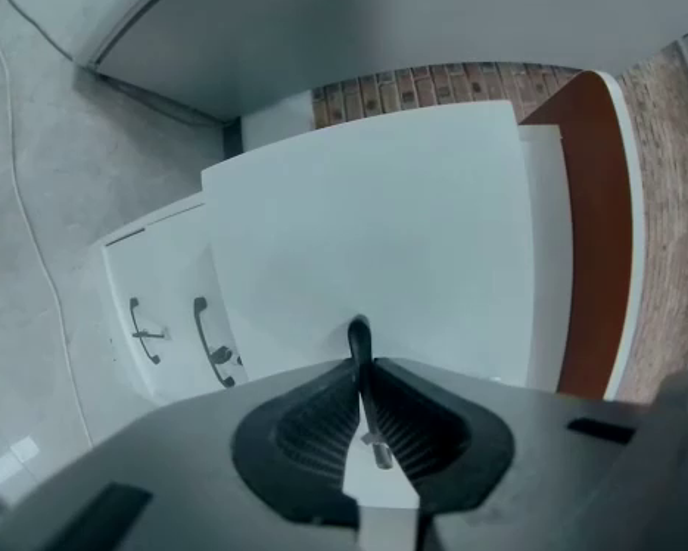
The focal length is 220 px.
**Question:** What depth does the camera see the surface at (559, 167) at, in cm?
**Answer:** 11.3

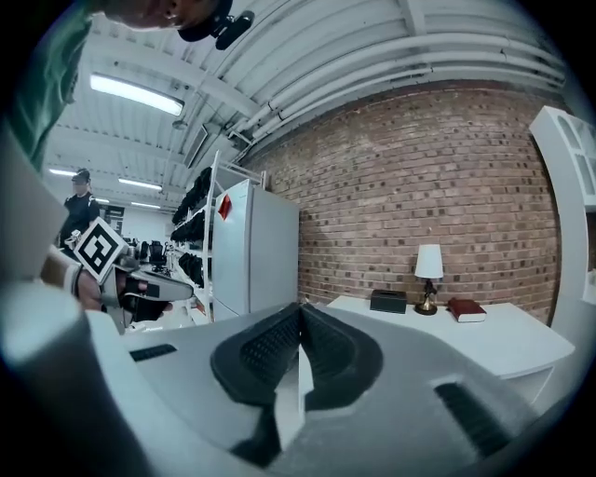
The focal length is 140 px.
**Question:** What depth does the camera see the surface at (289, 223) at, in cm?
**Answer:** 110.3

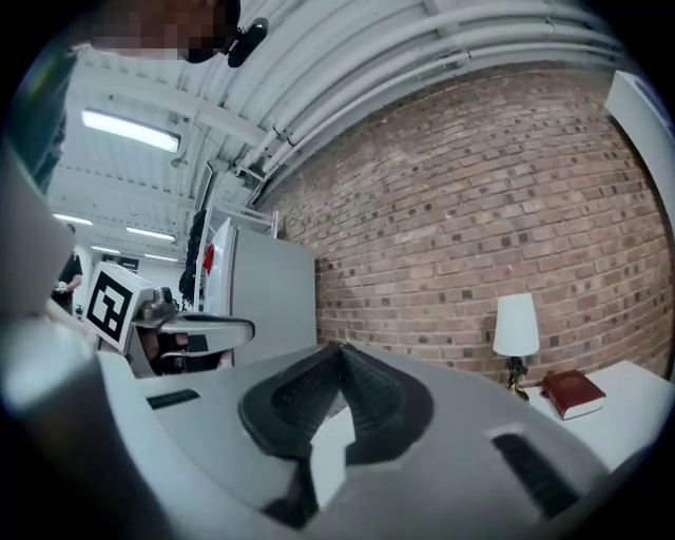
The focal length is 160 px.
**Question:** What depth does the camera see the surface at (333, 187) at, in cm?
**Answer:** 107.9

